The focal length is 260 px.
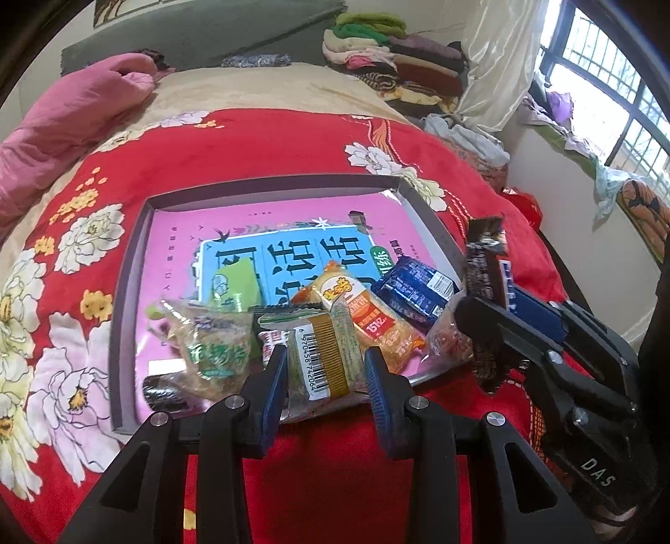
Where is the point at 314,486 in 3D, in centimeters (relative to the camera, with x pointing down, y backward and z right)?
(12.8, -13.0, -1.0)

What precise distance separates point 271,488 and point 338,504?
45 millimetres

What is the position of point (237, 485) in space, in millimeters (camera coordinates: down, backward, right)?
(49, -46, -23)

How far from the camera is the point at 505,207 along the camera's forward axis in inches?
13.78

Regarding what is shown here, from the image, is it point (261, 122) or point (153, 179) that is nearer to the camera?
point (153, 179)

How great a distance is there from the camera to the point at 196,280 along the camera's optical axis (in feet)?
0.658

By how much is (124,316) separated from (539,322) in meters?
0.273

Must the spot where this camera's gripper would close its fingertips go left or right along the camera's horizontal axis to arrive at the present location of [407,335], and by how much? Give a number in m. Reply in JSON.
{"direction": "right", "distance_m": 0.054}

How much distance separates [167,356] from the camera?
15.9cm

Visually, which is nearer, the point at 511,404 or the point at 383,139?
the point at 511,404

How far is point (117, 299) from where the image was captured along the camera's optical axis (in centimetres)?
14.8

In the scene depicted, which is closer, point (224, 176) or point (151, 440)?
point (151, 440)

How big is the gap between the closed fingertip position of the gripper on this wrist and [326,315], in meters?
0.032

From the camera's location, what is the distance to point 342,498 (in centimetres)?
12.7

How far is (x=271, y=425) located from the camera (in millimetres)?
76

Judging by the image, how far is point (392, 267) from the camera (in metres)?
0.243

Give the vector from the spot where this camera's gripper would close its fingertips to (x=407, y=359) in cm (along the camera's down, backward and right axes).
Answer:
(1.7, -4.1, 5.5)

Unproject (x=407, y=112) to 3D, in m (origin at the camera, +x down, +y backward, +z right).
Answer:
(-1.069, -1.271, 0.473)

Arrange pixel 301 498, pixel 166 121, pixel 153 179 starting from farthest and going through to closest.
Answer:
pixel 166 121 → pixel 153 179 → pixel 301 498

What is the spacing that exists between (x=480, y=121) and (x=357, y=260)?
155.2 cm

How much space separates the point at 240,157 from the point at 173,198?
0.143m

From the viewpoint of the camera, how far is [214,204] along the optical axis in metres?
0.247

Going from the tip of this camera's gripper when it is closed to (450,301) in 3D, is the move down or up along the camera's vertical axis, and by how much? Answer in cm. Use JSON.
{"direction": "up", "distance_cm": 2.4}

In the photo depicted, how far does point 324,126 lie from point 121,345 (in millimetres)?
483

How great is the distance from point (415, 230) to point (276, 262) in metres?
0.157

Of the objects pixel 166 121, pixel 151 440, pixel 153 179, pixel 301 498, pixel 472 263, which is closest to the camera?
pixel 151 440

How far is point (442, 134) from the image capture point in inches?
45.27
